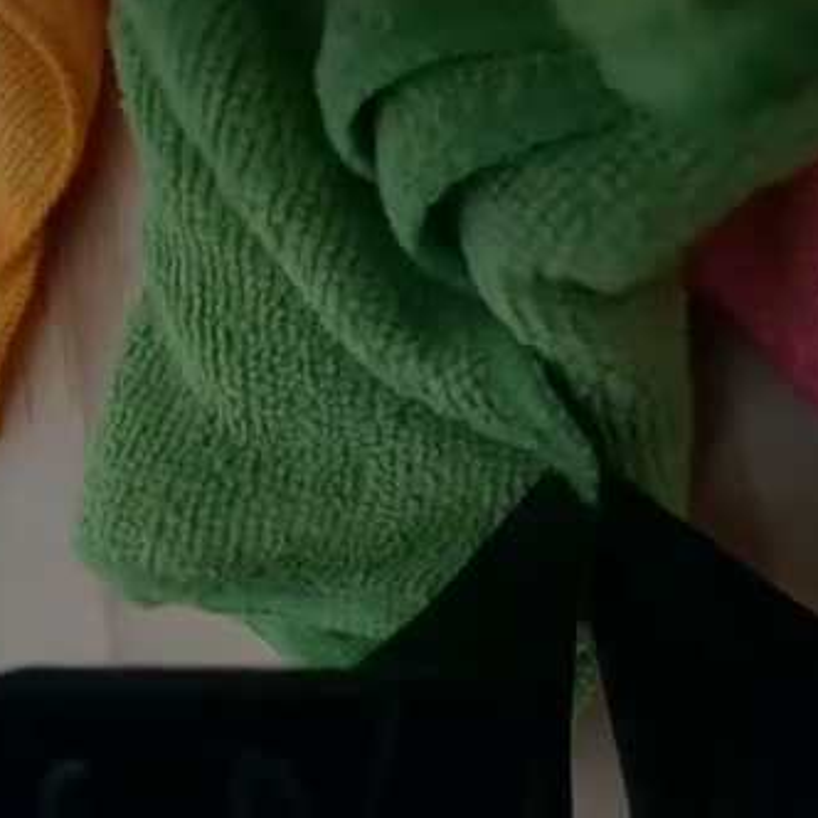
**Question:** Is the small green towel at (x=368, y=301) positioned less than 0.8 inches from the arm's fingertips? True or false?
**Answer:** false

